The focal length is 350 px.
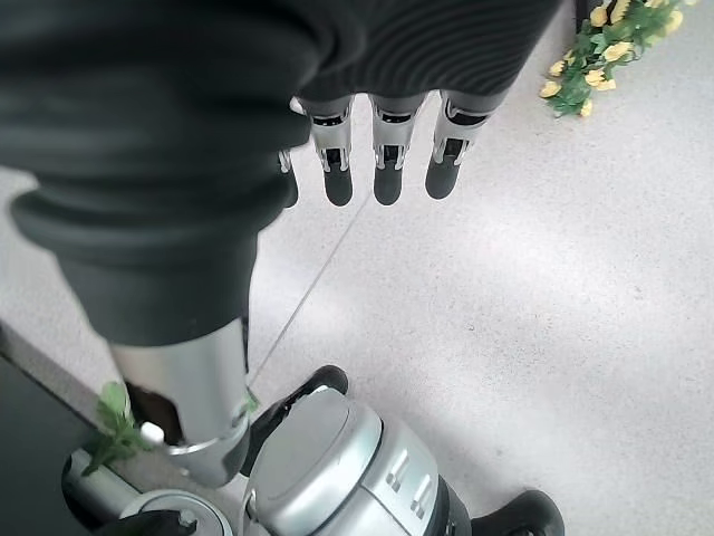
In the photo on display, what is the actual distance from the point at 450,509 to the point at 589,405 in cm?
40.4

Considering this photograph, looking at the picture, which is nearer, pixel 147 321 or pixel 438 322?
pixel 147 321

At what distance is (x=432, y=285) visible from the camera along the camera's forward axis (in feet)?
1.640

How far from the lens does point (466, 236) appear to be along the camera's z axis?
0.505m

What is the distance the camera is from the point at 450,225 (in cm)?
50.9

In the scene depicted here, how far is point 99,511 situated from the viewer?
0.410m

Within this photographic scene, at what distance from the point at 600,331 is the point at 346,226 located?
0.377 metres

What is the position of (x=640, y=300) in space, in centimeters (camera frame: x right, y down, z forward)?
(40.9, 2.0, 48.1)

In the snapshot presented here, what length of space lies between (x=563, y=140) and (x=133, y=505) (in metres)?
0.719

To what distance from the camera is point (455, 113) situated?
0.410 feet

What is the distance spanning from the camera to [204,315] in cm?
6.4

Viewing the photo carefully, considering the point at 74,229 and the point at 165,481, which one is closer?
the point at 74,229

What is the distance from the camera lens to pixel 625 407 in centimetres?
46.6

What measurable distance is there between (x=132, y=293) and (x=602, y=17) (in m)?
0.626

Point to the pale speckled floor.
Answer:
[534, 313]

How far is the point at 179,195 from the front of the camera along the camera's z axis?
5.1 centimetres

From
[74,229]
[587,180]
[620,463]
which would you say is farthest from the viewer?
[587,180]

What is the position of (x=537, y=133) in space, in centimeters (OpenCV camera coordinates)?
(28.6, -22.2, 51.5)
